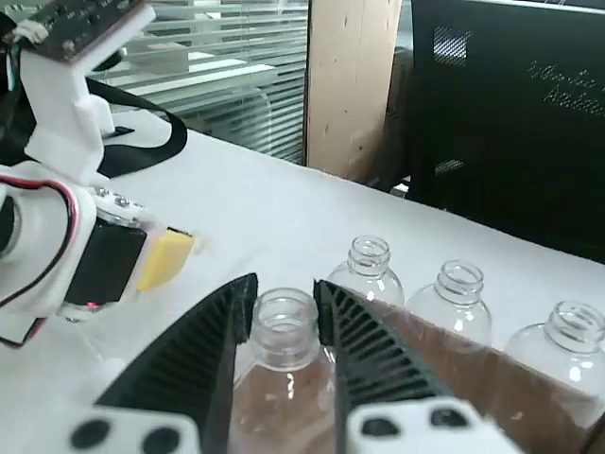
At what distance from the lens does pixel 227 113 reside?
96.1 cm

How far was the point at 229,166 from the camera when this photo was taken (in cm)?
50.2

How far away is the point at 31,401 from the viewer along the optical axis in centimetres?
25.3

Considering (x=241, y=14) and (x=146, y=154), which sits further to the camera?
(x=241, y=14)

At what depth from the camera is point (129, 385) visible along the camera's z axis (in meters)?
0.085

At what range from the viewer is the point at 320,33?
3.115 feet

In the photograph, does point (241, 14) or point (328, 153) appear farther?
point (328, 153)

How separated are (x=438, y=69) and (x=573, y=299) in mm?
329

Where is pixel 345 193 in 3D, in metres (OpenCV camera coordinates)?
(0.036, -0.037, 0.463)

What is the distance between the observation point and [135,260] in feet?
0.633

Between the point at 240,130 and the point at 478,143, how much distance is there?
0.598 m

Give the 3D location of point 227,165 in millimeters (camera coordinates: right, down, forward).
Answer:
(-100, -73, 504)

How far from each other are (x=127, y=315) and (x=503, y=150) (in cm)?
47.2

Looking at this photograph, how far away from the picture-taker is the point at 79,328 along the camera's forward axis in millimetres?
302

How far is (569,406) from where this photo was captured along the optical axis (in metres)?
0.184

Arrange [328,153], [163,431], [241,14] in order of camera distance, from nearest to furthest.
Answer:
[163,431]
[241,14]
[328,153]

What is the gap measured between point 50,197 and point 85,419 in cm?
11.9

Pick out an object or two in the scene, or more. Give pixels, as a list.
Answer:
- bottle (282, 345)
